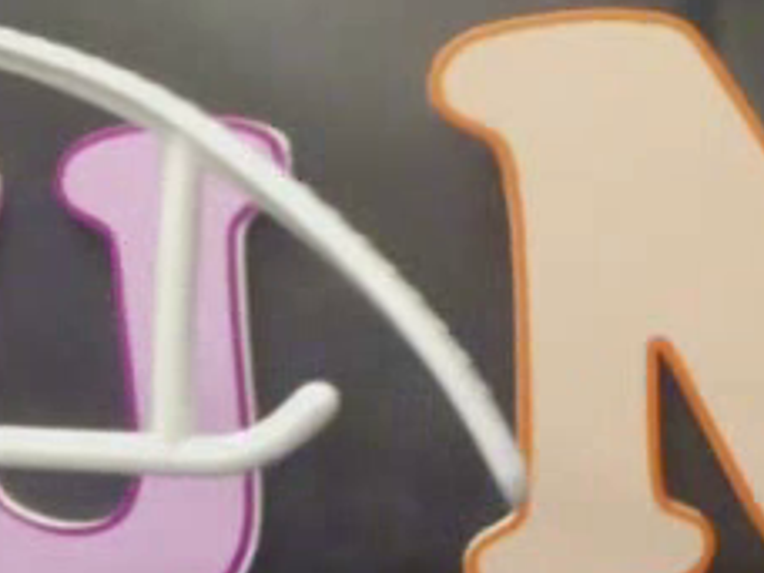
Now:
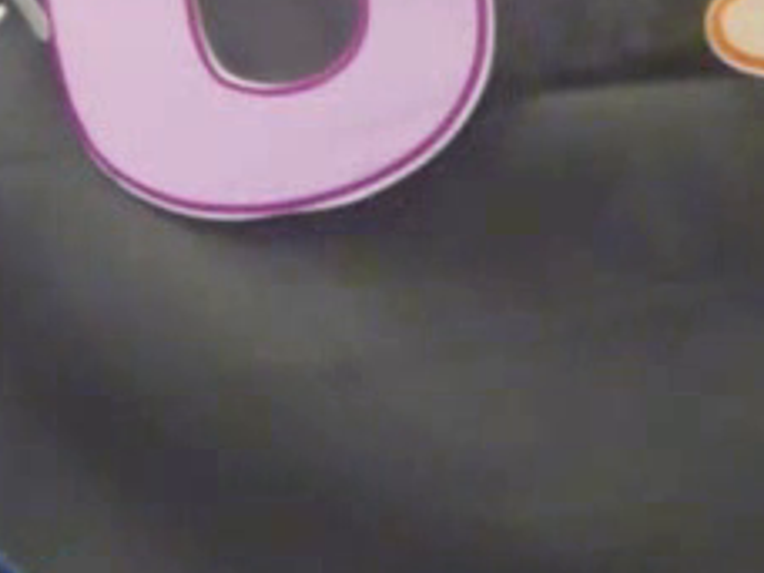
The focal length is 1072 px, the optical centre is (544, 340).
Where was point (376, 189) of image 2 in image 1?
out of view
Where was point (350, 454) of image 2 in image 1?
out of view
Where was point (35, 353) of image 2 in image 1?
out of view
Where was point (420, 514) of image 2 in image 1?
out of view
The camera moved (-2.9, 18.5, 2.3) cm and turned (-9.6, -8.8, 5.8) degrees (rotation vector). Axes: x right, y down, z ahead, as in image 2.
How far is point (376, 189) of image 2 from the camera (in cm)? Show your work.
Same point in image 1: out of view, so can't triangulate
Depth by eye: about 51.8 cm
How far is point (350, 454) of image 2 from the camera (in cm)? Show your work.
Same point in image 1: out of view, so can't triangulate
Depth by eye: about 55.1 cm
